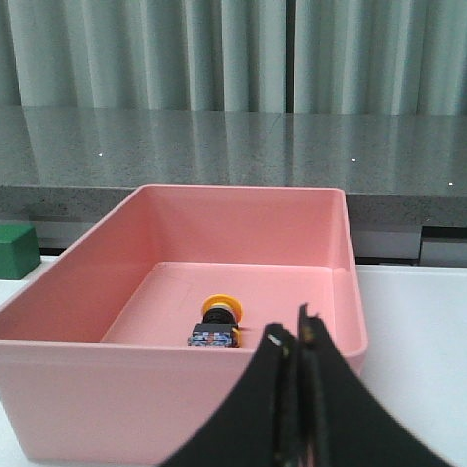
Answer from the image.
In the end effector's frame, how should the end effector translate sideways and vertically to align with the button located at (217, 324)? left by 6.5 centimetres / down by 15.8 centimetres
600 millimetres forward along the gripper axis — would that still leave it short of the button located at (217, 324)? no
